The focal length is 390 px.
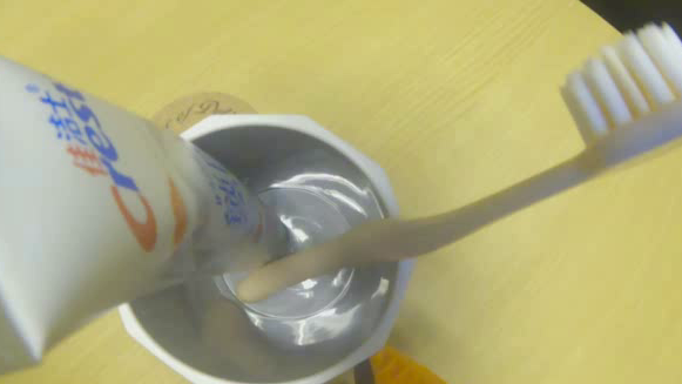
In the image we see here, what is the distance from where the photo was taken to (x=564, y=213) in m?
0.224

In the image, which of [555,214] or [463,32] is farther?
[463,32]

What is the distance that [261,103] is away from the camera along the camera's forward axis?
9.51 inches

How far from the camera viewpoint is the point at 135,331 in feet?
0.248

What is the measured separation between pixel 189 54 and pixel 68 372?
0.284m

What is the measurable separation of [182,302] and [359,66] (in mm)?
213

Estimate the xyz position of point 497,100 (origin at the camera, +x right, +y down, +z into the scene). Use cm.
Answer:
(11.3, -7.4, 24.8)

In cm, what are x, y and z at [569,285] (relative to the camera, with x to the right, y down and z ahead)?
(15.1, 7.0, 20.9)

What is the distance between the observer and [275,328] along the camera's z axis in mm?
131

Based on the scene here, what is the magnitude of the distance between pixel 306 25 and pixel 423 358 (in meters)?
0.274

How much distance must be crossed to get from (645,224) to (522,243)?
0.398 feet

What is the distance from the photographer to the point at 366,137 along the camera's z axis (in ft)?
0.776

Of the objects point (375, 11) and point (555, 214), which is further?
point (375, 11)

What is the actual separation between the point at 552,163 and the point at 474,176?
63mm

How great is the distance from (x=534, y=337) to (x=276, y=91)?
0.251 meters

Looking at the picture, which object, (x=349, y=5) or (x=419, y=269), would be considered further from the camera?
(x=349, y=5)

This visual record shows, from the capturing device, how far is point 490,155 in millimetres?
235

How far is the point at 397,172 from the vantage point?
0.230m

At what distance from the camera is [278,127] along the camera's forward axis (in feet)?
0.304

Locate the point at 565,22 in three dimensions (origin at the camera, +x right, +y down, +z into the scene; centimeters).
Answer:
(21.7, -18.2, 28.0)

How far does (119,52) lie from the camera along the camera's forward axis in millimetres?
256
